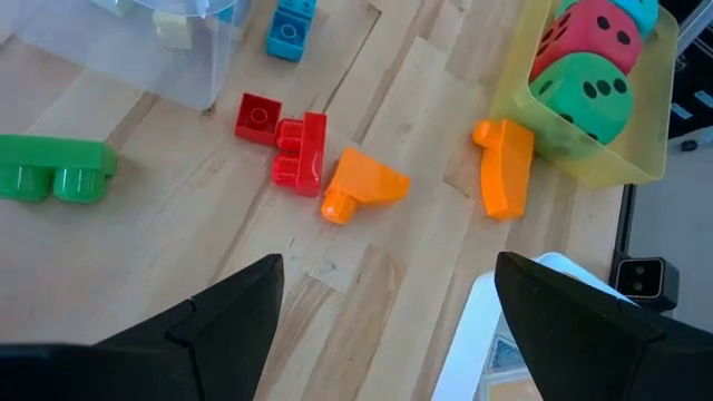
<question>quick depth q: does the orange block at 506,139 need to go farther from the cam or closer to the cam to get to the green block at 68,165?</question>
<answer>Closer.</answer>
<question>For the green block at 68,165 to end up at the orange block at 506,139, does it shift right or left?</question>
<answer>Right.</answer>
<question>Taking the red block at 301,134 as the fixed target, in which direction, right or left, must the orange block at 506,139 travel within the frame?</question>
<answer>Left.</answer>
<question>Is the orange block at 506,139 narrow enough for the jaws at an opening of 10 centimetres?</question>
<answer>Yep.</answer>
